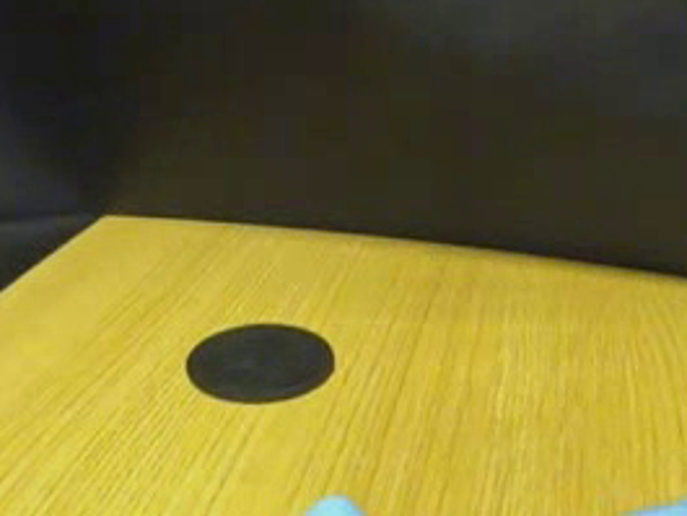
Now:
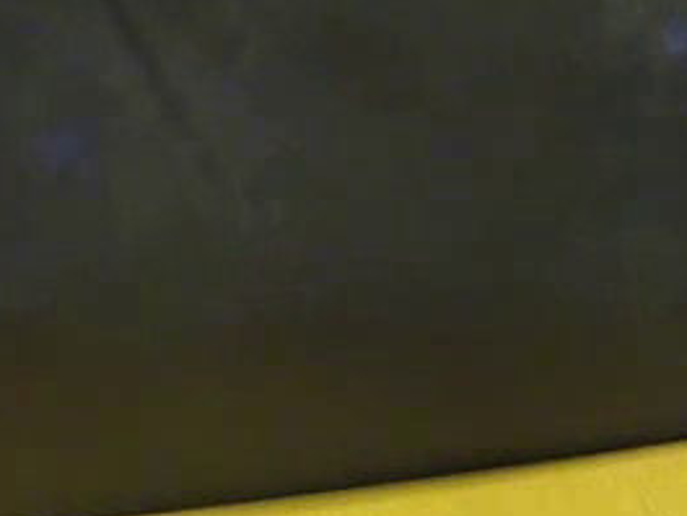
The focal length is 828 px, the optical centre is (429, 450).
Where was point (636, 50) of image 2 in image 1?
out of view
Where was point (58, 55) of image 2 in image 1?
out of view
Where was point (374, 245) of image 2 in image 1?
out of view
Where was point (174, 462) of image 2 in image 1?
[548, 210]
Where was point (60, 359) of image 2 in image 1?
[498, 95]
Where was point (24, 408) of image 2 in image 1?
[441, 127]
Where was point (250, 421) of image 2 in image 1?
[630, 194]
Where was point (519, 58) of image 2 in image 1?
out of view
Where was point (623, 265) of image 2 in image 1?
out of view
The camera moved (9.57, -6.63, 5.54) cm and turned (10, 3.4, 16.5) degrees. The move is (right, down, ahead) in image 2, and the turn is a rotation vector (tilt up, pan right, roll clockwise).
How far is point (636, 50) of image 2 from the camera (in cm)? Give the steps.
Match in image 1: out of view, so can't triangulate
Depth ≈ 22.5 cm
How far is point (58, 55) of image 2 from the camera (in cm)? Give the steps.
Match in image 1: out of view, so can't triangulate
Depth ≈ 20.7 cm
